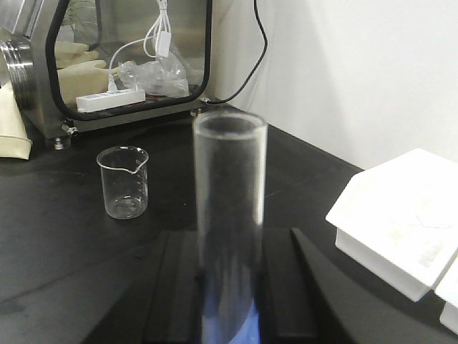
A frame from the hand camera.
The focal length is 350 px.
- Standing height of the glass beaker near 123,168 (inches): 4.6
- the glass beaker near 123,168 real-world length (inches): 4.7
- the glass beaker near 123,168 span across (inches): 2.7
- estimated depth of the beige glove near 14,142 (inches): 28.8
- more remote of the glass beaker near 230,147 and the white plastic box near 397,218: white plastic box
